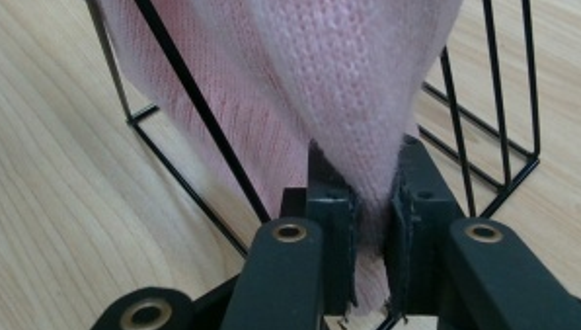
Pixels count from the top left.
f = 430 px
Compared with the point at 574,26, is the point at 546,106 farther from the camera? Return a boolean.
False
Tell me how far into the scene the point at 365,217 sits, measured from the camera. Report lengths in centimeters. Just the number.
8.9
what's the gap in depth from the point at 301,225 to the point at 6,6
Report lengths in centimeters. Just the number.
27.4
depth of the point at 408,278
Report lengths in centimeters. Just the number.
7.9
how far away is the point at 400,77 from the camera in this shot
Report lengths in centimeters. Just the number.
7.8
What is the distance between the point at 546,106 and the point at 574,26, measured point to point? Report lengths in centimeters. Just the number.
9.3
